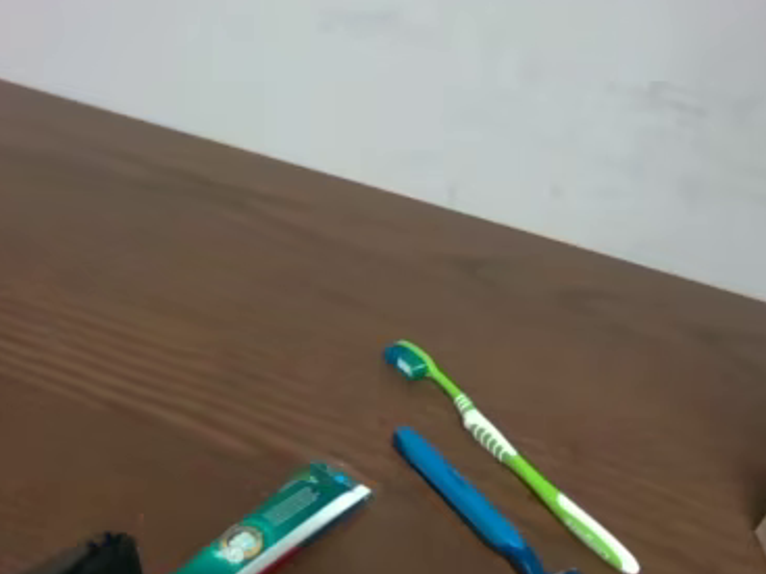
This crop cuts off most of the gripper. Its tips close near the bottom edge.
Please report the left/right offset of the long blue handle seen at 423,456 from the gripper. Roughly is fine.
12 mm to the left
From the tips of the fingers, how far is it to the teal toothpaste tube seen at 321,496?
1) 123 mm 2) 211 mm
2
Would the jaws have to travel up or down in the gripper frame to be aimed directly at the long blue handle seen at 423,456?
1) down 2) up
1
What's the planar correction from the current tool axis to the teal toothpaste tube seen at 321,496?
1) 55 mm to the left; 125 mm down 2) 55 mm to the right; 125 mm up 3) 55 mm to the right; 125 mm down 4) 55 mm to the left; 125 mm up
1
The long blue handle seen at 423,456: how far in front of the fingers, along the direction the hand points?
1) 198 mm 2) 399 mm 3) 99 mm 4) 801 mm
1
